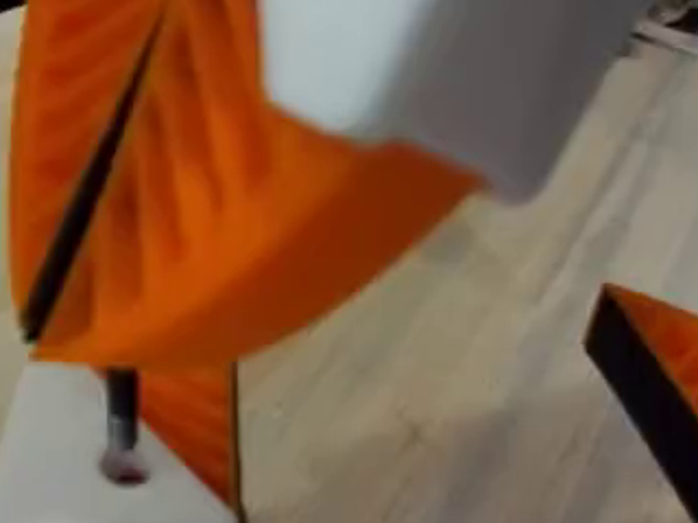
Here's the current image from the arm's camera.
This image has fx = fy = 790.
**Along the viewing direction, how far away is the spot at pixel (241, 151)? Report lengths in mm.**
about 104 mm

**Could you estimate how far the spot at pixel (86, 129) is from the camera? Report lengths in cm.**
about 14.4 cm

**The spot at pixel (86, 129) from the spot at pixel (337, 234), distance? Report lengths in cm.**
about 6.9 cm

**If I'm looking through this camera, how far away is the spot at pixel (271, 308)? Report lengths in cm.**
about 11.0 cm

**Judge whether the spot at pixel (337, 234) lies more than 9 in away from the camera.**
no

